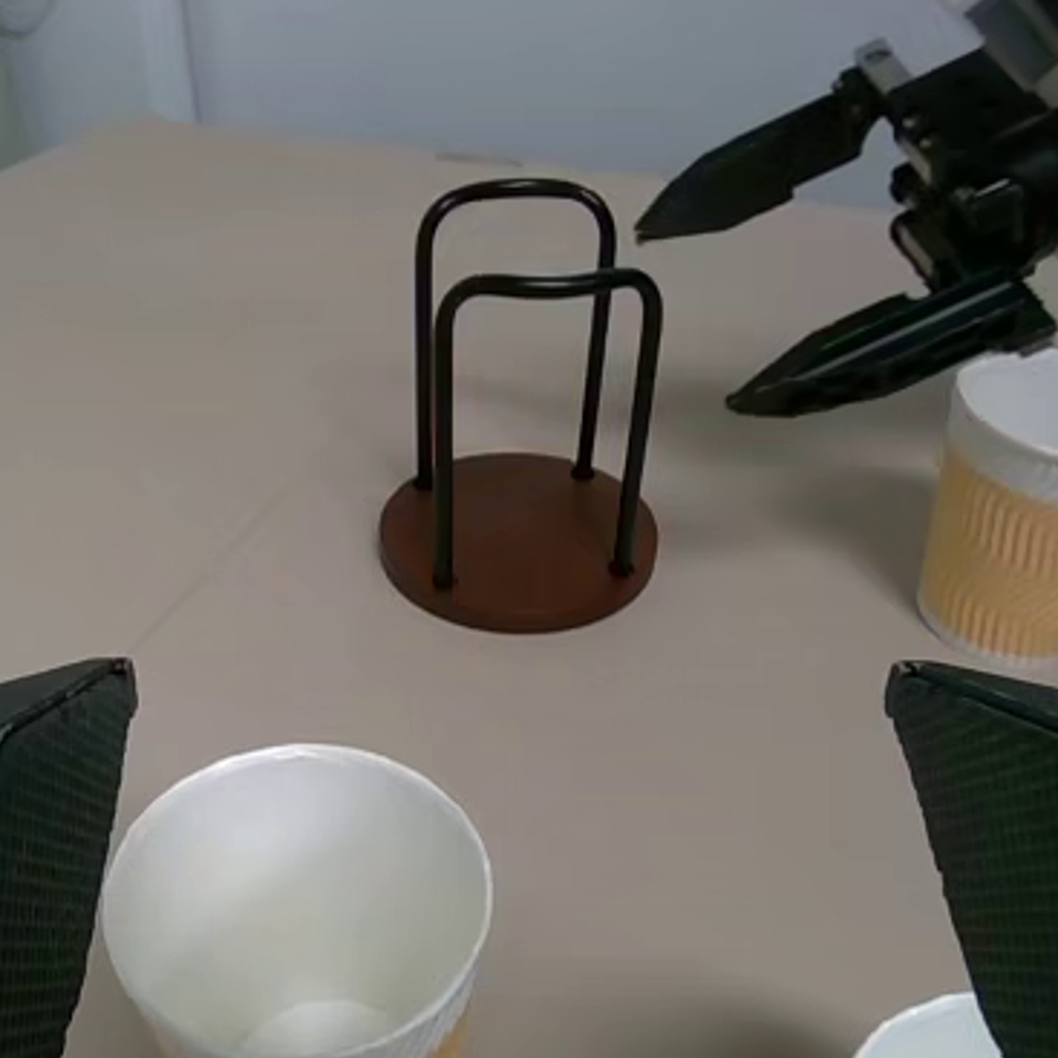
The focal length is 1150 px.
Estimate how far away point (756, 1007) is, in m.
0.271
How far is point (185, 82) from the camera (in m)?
0.954
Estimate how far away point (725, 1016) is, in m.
0.270
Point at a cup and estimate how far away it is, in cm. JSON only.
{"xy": [292, 915], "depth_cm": 24.6}
